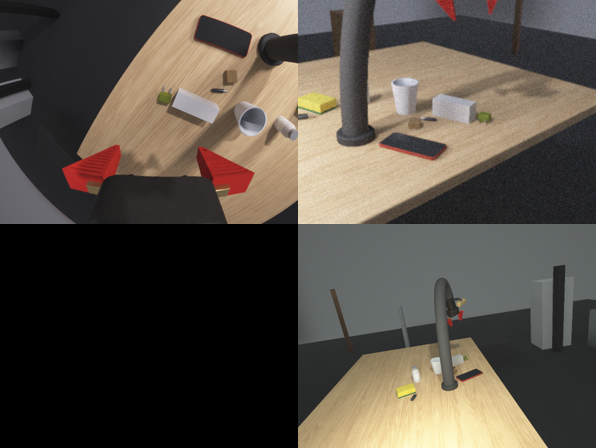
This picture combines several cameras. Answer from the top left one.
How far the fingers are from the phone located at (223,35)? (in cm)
32.7 centimetres.
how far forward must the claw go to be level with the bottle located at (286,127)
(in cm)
14.0 centimetres.
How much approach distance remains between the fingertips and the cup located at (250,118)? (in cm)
20.4 centimetres.
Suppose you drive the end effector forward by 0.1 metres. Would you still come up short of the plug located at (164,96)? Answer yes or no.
Yes.
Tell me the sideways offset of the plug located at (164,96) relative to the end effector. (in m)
0.013 metres to the right.
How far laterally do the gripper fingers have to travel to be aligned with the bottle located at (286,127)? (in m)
0.339 metres to the right.
